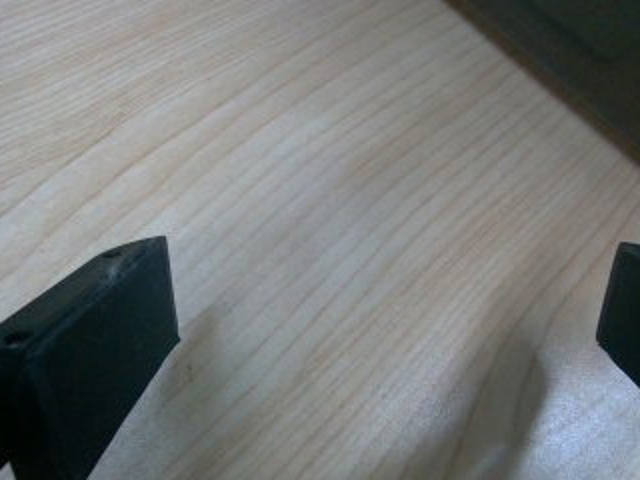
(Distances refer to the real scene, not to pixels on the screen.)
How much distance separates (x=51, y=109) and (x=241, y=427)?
0.351 ft

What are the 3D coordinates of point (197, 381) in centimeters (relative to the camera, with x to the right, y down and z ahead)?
(-2.8, 3.2, 10.0)

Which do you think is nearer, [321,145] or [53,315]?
[53,315]

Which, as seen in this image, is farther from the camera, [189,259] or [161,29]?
[161,29]

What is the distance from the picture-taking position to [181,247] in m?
0.11

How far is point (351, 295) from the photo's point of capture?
0.359ft

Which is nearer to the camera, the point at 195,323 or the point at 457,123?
the point at 195,323

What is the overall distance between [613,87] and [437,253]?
0.09 m

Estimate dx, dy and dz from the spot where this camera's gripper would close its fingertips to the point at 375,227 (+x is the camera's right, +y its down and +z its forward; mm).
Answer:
(-1, -11, 5)

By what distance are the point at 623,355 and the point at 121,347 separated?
0.303ft

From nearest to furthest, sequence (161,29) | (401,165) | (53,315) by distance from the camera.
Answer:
1. (53,315)
2. (401,165)
3. (161,29)

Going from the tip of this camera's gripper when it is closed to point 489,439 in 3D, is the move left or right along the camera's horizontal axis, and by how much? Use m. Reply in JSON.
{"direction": "right", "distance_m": 0.022}

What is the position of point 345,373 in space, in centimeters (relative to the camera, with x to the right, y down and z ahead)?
(0.6, 3.1, 10.1)

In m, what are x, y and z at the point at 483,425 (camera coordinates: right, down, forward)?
(0.037, 0.042, 0.097)

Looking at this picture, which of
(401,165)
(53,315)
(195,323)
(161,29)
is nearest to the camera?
(53,315)

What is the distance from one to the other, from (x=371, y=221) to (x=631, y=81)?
0.11 meters

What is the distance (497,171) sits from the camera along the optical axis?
12.7 centimetres

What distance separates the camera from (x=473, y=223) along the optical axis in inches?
4.70

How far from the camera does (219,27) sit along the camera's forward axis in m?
0.15

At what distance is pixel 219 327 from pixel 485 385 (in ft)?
0.21

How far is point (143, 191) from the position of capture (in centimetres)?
12.1

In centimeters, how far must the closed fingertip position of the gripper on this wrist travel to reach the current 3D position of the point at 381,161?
3.4

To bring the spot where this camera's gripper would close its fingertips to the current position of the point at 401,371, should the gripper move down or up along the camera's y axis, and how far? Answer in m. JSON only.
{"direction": "down", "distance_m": 0.023}

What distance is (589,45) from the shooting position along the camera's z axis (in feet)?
0.50

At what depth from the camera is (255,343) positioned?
104mm

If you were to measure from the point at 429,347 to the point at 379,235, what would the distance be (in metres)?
0.03

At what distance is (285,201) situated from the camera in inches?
4.74
